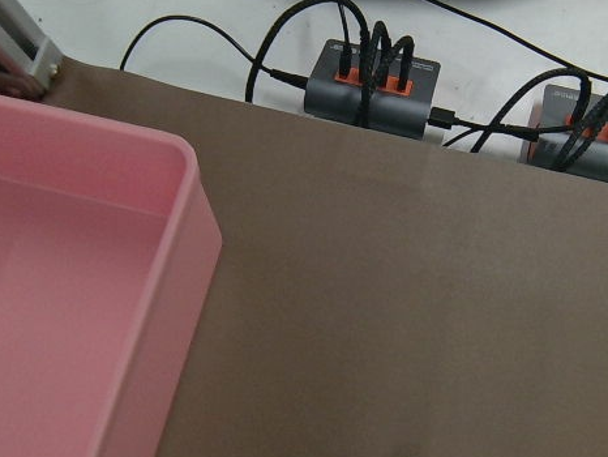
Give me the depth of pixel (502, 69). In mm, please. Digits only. 486
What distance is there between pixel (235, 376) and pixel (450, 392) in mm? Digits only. 115
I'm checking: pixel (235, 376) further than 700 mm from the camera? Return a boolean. False
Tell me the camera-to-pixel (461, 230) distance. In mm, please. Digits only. 338
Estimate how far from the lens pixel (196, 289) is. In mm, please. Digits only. 311
